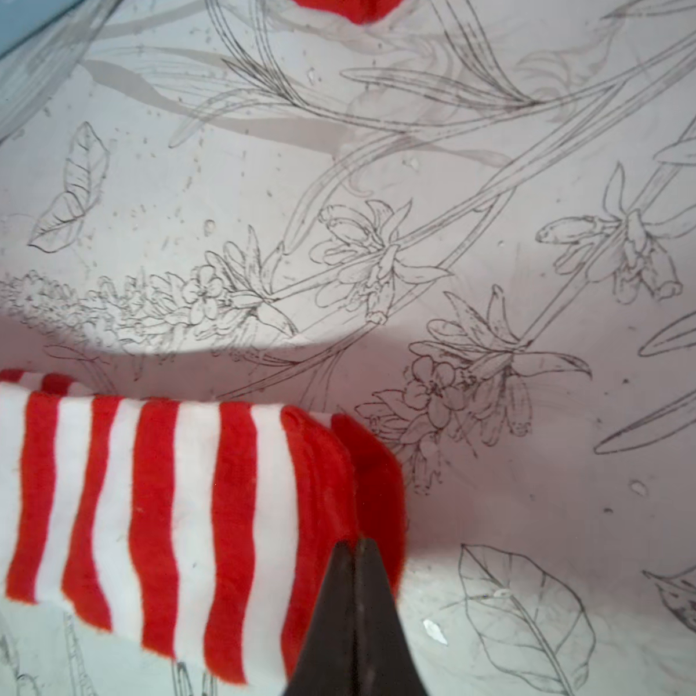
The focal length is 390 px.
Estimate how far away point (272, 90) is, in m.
0.158
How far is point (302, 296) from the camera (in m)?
0.149
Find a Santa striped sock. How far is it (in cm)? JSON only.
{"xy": [163, 515], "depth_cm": 14.1}
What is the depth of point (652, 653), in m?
0.109
